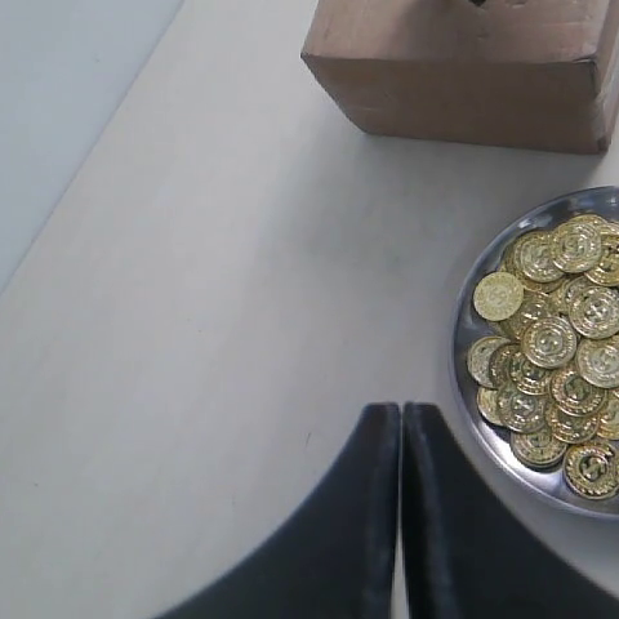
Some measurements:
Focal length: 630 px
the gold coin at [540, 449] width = 2.1 centimeters.
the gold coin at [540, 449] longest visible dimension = 2.9 centimeters.
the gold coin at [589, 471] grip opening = 2.9 centimeters.
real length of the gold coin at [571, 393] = 3.2 centimeters.
